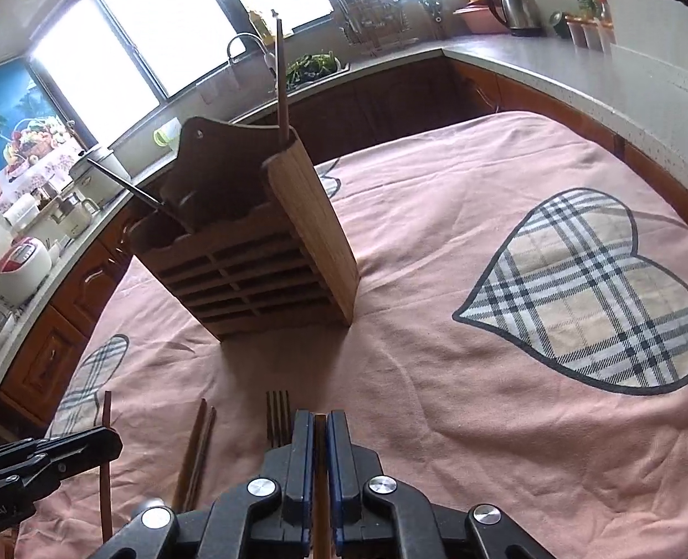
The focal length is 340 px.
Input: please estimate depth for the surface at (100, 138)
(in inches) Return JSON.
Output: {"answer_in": 73.1}
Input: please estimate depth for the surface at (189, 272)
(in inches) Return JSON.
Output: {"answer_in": 10.0}
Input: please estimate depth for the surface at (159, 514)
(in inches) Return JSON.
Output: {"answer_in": 2.1}
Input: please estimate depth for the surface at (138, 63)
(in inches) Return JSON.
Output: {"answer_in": 60.7}
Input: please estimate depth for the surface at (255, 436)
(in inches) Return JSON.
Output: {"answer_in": 8.6}
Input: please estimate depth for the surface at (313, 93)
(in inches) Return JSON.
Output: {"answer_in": 44.4}
